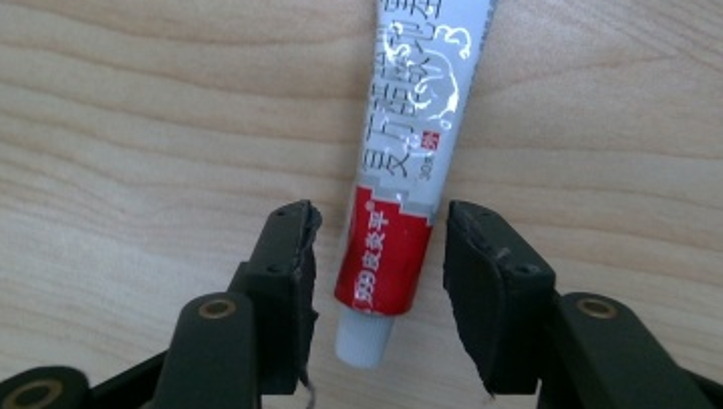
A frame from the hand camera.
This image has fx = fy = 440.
Looking through the camera, the toothpaste tube at (403, 164) is about 81 millimeters away.
In the real scene, the spot at pixel (266, 77) and the desk at (101, 123) are separated by 45 millimeters, point to point.
The segment joining the spot at pixel (3, 365) and the toothpaste tube at (403, 164) has a length of 146 millimeters.
